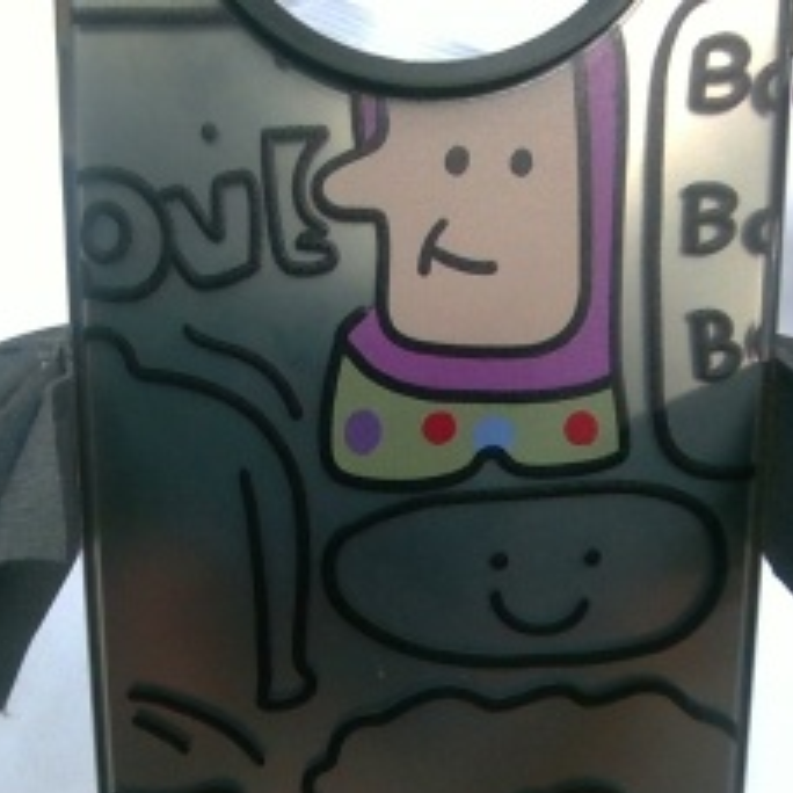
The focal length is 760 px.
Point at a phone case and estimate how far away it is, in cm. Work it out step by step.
Location: (422, 259)
Edge pixels: (81, 417), (753, 417)
Apparent span = 753 - 81 = 672 px
Real span ≈ 7.3 cm
Distance from the camera = focal length · real span / apparent span = 760 · 7.3 / 672 = 8.3 cm
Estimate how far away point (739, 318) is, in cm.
8.2
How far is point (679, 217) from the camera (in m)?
0.080
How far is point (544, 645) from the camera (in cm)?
8.6
